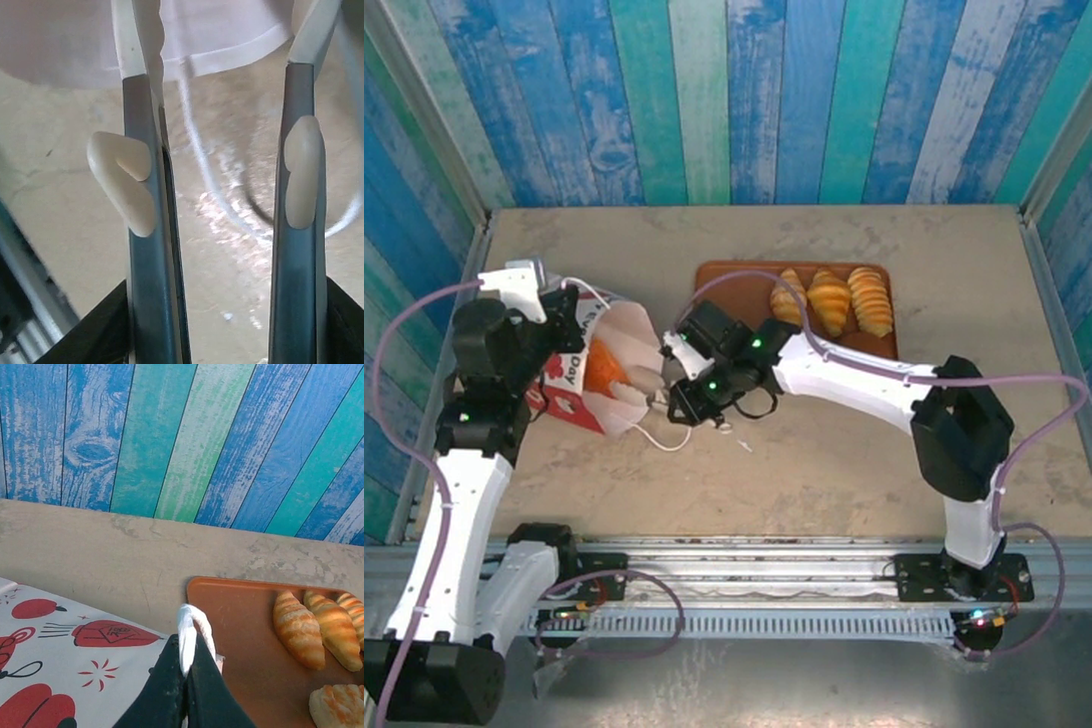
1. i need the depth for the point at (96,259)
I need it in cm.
about 25.5 centimetres
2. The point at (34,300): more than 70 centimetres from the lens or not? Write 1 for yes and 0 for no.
0
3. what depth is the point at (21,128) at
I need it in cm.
about 28.2 centimetres
